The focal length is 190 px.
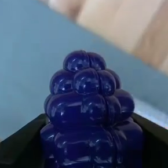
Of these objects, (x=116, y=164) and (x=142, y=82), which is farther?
(x=142, y=82)

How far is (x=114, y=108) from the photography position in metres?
0.085

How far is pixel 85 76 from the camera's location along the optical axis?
3.38 inches

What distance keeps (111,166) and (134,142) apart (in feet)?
0.048

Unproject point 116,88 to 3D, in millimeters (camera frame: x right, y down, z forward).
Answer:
(16, 2, 94)

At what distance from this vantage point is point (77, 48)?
0.873 ft

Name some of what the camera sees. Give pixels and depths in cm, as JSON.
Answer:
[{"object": "grey mat", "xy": [10, 82], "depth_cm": 28.5}]

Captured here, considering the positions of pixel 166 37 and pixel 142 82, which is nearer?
pixel 166 37

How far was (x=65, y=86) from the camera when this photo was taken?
9.2 cm

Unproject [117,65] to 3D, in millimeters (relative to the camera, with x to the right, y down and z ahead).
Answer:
(48, -27, 276)

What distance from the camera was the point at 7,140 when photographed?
2.74 inches

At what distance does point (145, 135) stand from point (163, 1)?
218 mm

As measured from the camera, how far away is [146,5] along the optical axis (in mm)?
248

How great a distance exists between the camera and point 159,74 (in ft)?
0.926

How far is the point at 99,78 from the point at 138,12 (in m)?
0.197

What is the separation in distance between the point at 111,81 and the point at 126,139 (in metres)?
0.027

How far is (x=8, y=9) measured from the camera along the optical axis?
24.6cm

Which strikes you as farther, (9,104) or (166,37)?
(9,104)
